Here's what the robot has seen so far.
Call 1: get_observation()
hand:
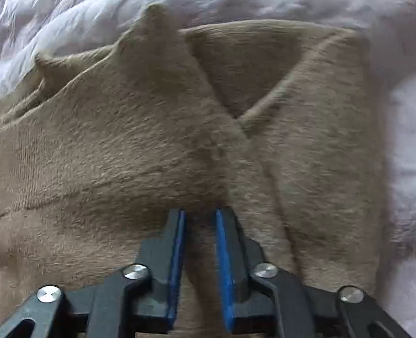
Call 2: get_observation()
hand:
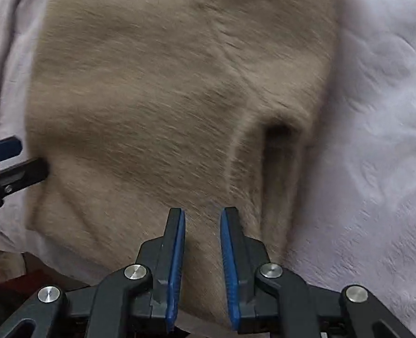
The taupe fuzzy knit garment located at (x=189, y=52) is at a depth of fourteen centimetres.
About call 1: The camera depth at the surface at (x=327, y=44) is nine centimetres.
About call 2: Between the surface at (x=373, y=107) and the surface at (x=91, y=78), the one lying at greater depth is the surface at (x=91, y=78).
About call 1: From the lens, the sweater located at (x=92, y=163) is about thirteen centimetres away.
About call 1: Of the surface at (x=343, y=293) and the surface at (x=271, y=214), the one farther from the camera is the surface at (x=271, y=214).
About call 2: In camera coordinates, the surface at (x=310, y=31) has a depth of twelve centimetres.
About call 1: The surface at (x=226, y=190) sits eleven centimetres from the camera.
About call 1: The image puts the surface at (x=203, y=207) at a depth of eleven centimetres.
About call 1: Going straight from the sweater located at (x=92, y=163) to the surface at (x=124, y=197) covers three centimetres.
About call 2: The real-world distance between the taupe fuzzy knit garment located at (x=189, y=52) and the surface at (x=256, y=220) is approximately nine centimetres.
